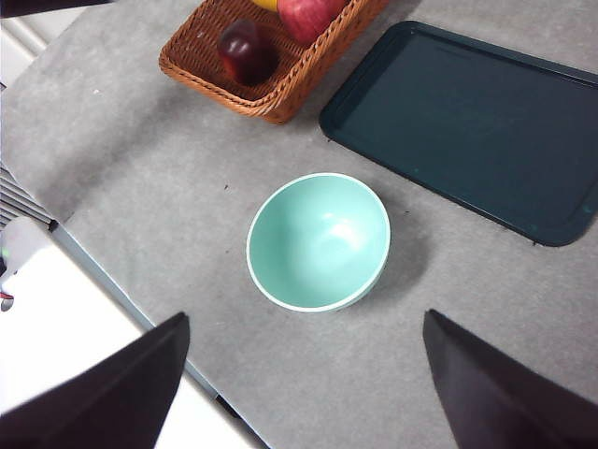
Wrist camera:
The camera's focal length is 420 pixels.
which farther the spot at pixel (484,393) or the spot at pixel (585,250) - The spot at pixel (585,250)
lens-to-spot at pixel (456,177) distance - 0.377 meters
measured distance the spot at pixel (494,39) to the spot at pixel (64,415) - 0.480 meters
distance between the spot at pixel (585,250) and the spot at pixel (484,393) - 0.294 meters
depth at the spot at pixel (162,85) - 0.565 meters
